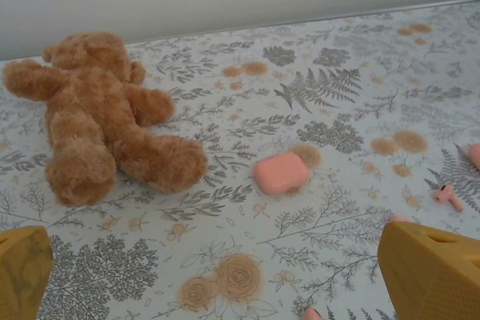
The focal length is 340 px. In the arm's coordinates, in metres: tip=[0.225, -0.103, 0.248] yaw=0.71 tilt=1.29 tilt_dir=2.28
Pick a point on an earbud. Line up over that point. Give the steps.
Earbud: at (449, 197)
Where the gripper would land: below the image
Gap right in the image ~ 0.258 m
Gap up in the image ~ 0.173 m
Image right, in the arm's axes = (cos(yaw), sin(yaw)) = (cos(0.71), sin(0.71)) = (0.758, 0.652)
Image up, in the arm's axes = (-sin(yaw), cos(yaw)) = (-0.652, 0.758)
Move = gap right * image right + gap up * image up = 0.258 * (0.758, 0.652) + 0.173 * (-0.652, 0.758) = (0.083, 0.299) m
Target = tip + move = (0.225, -0.103) + (0.083, 0.299) = (0.308, 0.196) m
Length of the move = sqrt(0.083**2 + 0.299**2) = 0.310 m
Lined up before moving (within 0.02 m)? 0.310 >= 0.02, so no
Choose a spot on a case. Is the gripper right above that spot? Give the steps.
Case: at (281, 172)
Where the gripper would land: below the image
Gap right in the image ~ 0.076 m
Gap up in the image ~ 0.200 m
Image right, in the arm's axes = (cos(yaw), sin(yaw)) = (cos(0.71), sin(0.71)) = (0.758, 0.652)
Image up, in the arm's axes = (-sin(yaw), cos(yaw)) = (-0.652, 0.758)
Move = gap right * image right + gap up * image up = 0.076 * (0.758, 0.652) + 0.200 * (-0.652, 0.758) = (-0.073, 0.201) m
Target = tip + move = (0.225, -0.103) + (-0.073, 0.201) = (0.152, 0.098) m
Length of the move = sqrt((-0.073)**2 + 0.201**2) = 0.214 m
Lined up (within 0.02 m)? 0.214 >= 0.02, so no
